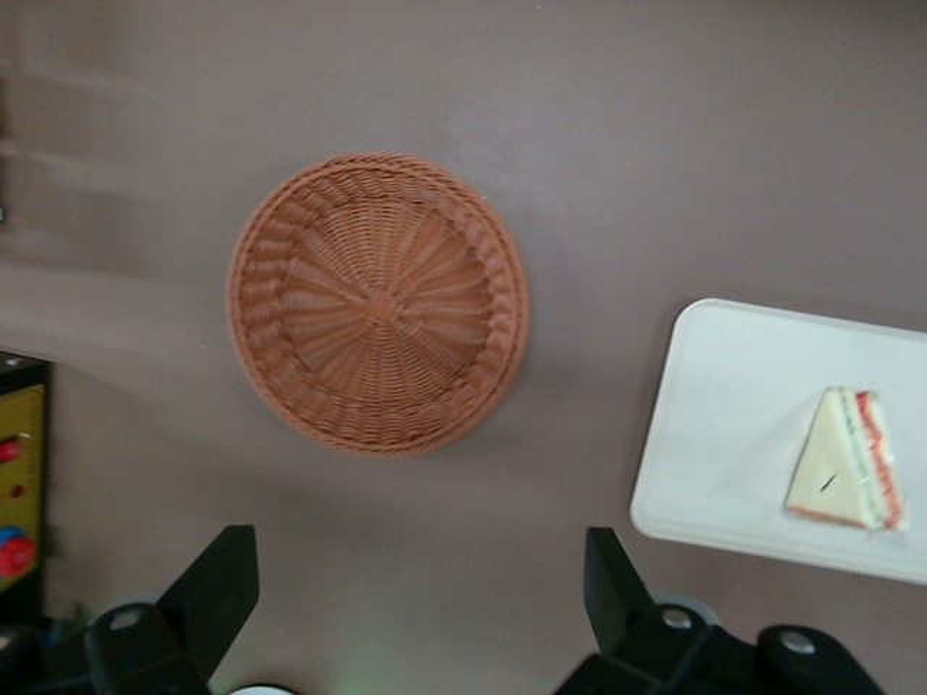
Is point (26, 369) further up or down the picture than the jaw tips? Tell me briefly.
Point (26, 369) is further up in the picture.
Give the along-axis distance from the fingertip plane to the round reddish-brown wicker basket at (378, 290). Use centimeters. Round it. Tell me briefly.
About 42 cm.
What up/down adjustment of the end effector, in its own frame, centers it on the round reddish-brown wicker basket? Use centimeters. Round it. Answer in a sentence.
Offset is 5 cm up.
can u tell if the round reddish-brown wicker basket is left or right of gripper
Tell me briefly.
Left, that's it.
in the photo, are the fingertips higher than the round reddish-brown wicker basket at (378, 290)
No.
